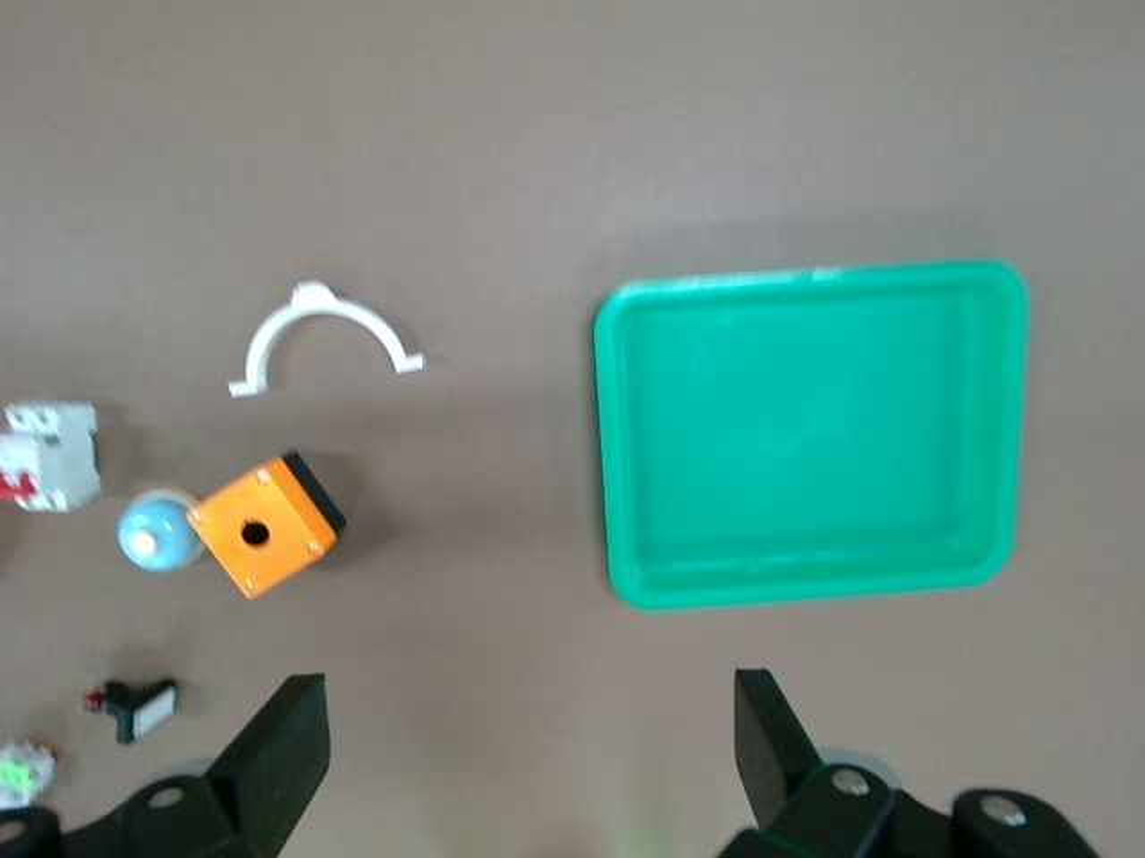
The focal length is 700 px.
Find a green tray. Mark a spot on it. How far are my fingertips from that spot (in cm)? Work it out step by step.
Where the fingertips would meet: pixel (531, 683), depth ≈ 16.4 cm
Green tray: pixel (809, 428), depth ≈ 56.8 cm
Ahead = object depth − fingertip depth = 56.8 − 16.4 = 40.4 cm
Right of the fingertips ≈ 20.2 cm
Down from the fingertips ≈ -6.3 cm
Straight-line distance = √(ahead² + right² + down²) = √(40.4² + 20.2² + (-6.3)²) = 45.6 cm
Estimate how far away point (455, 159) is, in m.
0.519
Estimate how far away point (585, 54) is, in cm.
50.6
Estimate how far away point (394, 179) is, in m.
0.521
